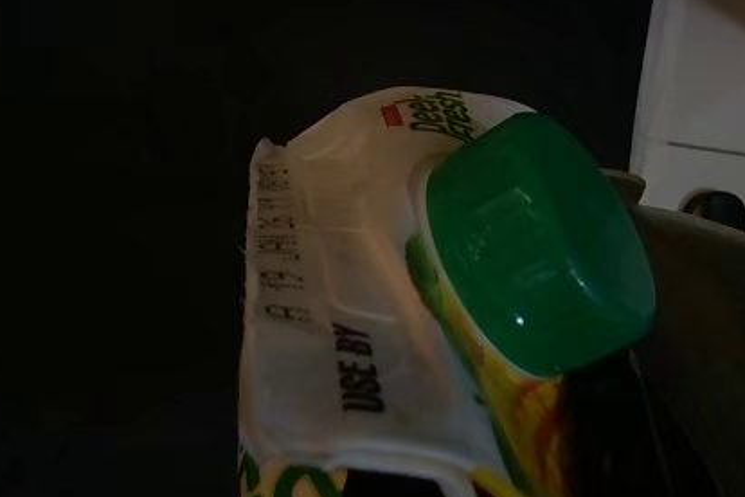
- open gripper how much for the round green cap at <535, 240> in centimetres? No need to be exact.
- Around 2 centimeters, I'd say.
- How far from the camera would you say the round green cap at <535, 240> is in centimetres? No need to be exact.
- Roughly 7 centimeters.
